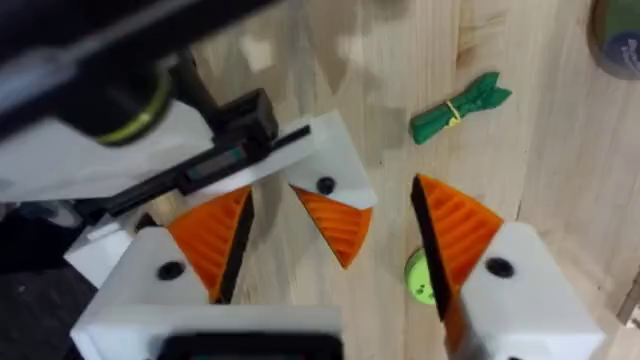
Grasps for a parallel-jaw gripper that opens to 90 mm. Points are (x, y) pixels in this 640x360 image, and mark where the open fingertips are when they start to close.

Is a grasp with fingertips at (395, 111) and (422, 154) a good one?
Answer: No

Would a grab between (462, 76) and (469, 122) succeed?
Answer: Yes

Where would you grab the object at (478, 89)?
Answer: [[446, 89], [457, 125]]

